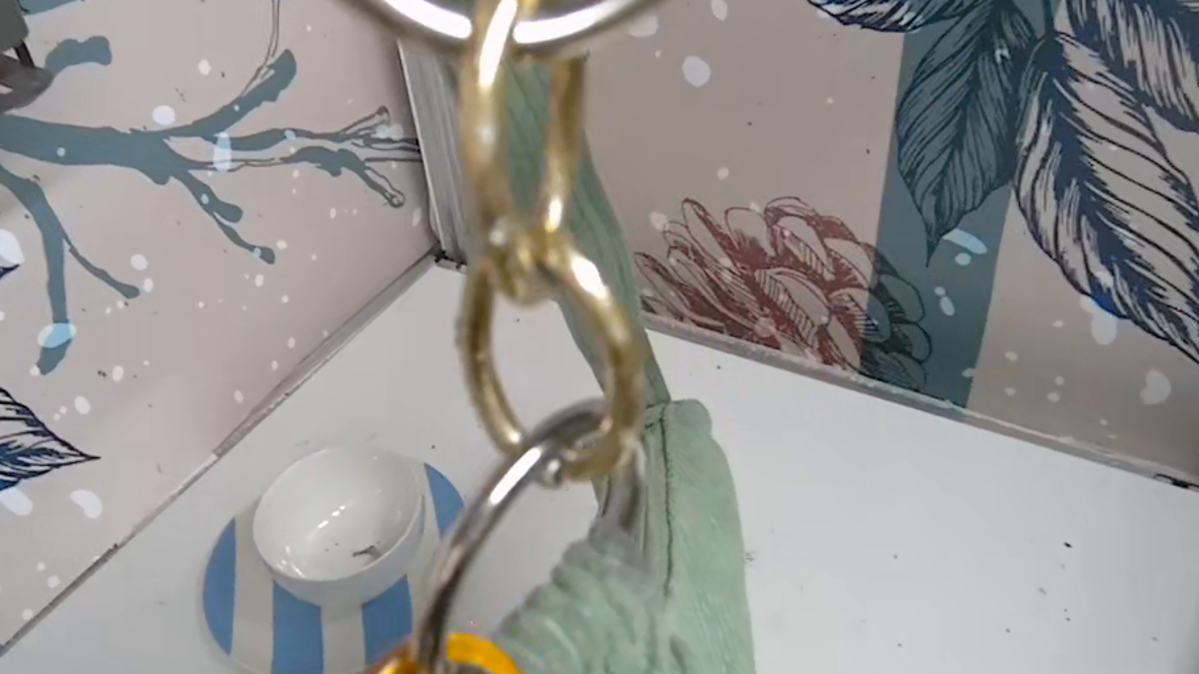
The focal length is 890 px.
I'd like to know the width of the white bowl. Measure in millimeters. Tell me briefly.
Just about 118 millimeters.
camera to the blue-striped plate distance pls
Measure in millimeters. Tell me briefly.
The blue-striped plate sits about 616 millimeters away.
